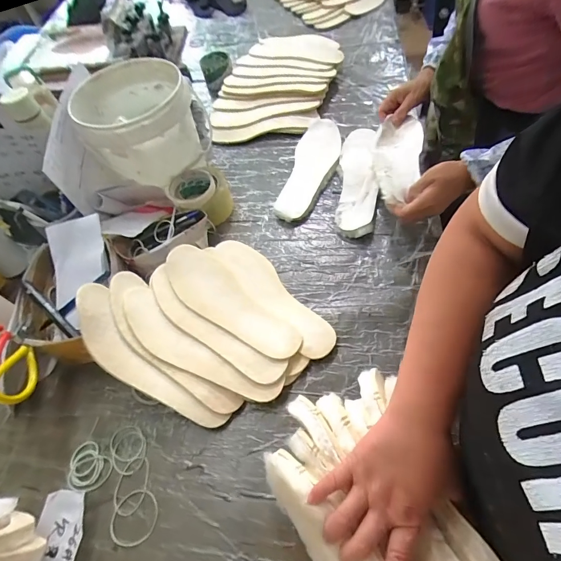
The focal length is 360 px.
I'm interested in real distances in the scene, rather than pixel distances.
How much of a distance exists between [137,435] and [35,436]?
0.155 metres

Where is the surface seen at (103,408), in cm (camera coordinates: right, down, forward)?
(-26.0, 18.8, 53.3)

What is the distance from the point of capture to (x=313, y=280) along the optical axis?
0.609 meters

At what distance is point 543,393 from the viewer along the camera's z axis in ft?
0.669

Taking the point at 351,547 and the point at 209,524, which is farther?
the point at 209,524

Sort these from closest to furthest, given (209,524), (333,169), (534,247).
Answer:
1. (534,247)
2. (209,524)
3. (333,169)

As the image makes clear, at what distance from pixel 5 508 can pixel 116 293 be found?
0.890 feet

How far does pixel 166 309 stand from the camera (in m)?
0.558

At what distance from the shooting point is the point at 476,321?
1.044ft

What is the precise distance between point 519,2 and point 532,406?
1.669ft

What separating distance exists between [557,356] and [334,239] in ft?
1.521

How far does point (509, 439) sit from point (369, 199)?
50.7 cm

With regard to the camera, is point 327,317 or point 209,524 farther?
point 327,317

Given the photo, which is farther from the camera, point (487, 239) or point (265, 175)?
point (265, 175)

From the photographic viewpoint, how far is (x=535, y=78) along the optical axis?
548 mm

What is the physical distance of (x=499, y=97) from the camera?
0.592 meters

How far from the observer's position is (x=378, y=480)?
33.1 centimetres

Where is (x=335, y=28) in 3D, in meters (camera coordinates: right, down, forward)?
(0.154, -0.705, 1.012)

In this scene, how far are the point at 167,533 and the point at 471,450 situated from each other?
370mm

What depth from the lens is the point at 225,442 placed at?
1.606 feet

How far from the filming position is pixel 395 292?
1.875ft

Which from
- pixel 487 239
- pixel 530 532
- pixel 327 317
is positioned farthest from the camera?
pixel 327 317

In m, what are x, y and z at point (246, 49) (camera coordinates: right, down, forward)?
(-0.094, -0.641, 1.004)
